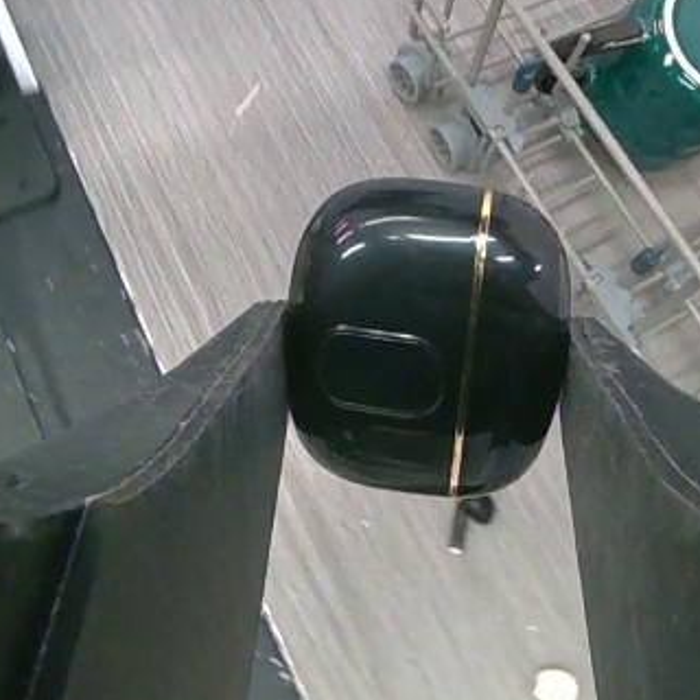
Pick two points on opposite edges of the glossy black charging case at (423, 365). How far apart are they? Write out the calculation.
Actual size ≈ 4.9 cm
Endpoints: (413, 491), (439, 185)
Apparent size = √((439 − 413)² + (491 − 185)²) = 307 px
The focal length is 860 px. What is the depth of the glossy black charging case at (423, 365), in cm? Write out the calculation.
Distance from the camera = focal length × actual size ÷ apparent size = 860 × 4.9 ÷ 307 = 13.7 cm
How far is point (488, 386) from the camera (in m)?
0.13
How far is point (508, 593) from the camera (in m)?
0.41
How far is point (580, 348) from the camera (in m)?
0.12
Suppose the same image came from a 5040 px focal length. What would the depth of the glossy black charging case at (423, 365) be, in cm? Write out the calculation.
Distance from the camera = focal length × actual size ÷ apparent size = 5040 × 4.9 ÷ 307 = 80.4 cm
